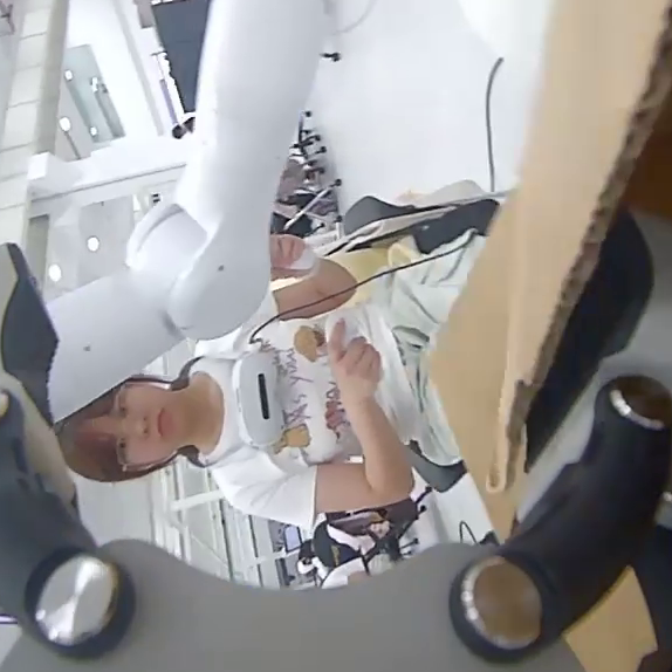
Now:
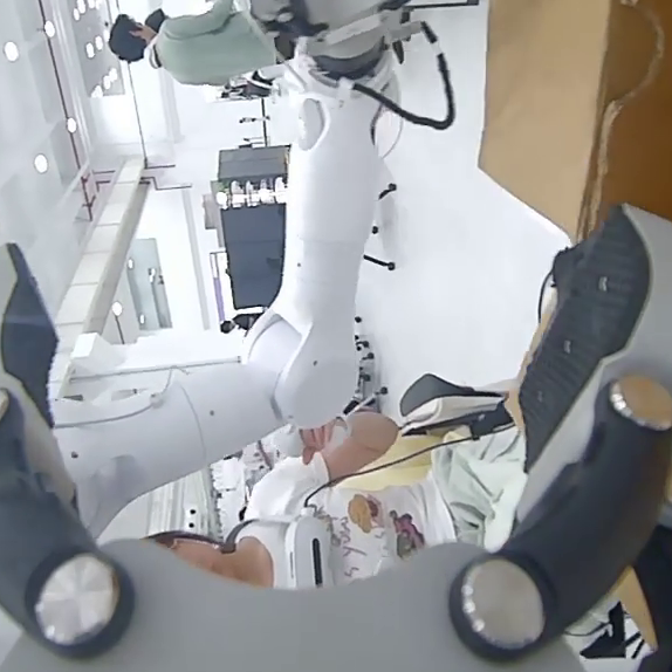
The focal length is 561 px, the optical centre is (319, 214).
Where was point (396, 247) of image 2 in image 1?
[341, 36]
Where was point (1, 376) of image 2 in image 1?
on the gripper
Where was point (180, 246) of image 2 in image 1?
[118, 50]
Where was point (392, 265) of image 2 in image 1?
[337, 55]
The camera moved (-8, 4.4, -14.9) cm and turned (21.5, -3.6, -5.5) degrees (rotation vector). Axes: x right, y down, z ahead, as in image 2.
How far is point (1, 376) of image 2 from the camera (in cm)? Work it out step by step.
In image 1: it moves with the camera, so can't triangulate
Depth: about 8.7 cm
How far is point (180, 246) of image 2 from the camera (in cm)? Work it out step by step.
In image 1: (118, 50)
Lens distortion: small
With the camera's turn undone = (118, 50) rotated by (-21.5, 3.6, 5.5) degrees = (170, 250)
Disparity in x = 170 - 180 = -10 px
Pixels from centre = 170 - 319 = -149 px
Depth = (focal length * move right - pixels from centre * move ahead) / disparity = (561 * (-8) - (-149) * (-14.9)) / (-10) = (-4488 - 2220.1) / (-10) = -6708.1 / (-10) = 670.8 cm
